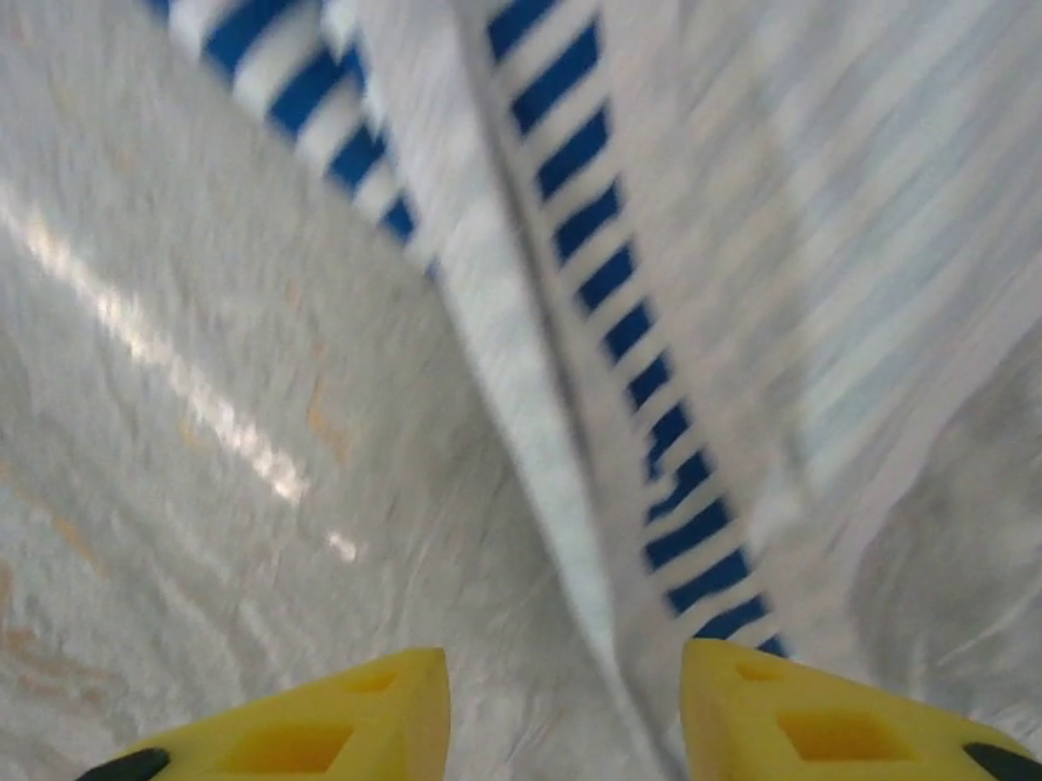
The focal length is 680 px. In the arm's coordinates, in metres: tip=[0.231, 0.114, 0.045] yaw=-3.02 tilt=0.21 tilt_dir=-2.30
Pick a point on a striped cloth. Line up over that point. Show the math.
Striped cloth: pixel (783, 221)
Where the gripper would land: (535, 552)
Gap right in the image ≈ 0.043 m
Gap up in the image ≈ 0.059 m
Image right, in the arm's axes = (cos(yaw), sin(yaw)) = (cos(-3.02), sin(-3.02)) = (-0.993, -0.121)
Image up, in the arm's axes = (-sin(yaw), cos(yaw)) = (0.121, -0.993)
Move = gap right × image right + gap up × image up = 0.043 × (-0.993, -0.121) + 0.059 × (0.121, -0.993) = (-0.036, -0.064) m
Goal = tip + move = (0.231, 0.114) + (-0.036, -0.064) = (0.195, 0.050) m
Distance to move = √((-0.036)² + (-0.064)²) = 0.073 m
Lined up to begin with (within 0.02 m)? 0.073 ≥ 0.02, so no
